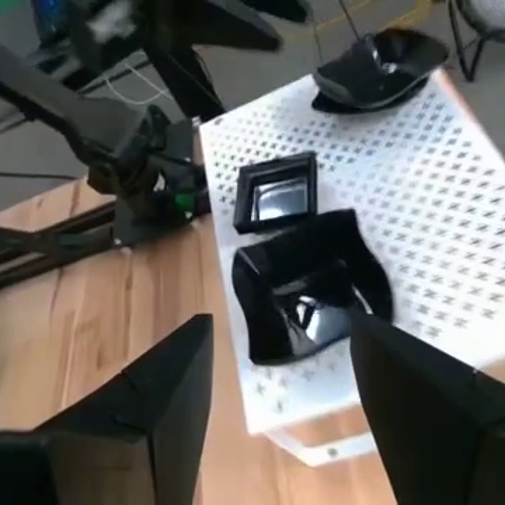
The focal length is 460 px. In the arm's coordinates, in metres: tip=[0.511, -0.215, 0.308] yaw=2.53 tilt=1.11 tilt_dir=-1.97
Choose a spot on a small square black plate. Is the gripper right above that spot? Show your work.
Small square black plate: pixel (275, 181)
Where the gripper would land: (400, 491)
Offset right in the image ≈ -0.044 m
Offset up in the image ≈ 0.216 m
Image right, in the arm's axes = (cos(yaw), sin(yaw)) = (cos(2.53), sin(2.53)) = (-0.819, 0.574)
Image up, in the arm's axes = (-sin(yaw), cos(yaw)) = (-0.574, -0.819)
Move = offset right * image right + offset up * image up = -0.044 * (-0.819, 0.574) + 0.216 * (-0.574, -0.819) = (-0.088, -0.202) m
New position = tip + move = (0.511, -0.215) + (-0.088, -0.202) = (0.423, -0.417) m
Distance to move = sqrt((-0.088)^2 + (-0.202)^2) = 0.220 m
Lined up (within 0.02 m)? 0.220 >= 0.02, so no
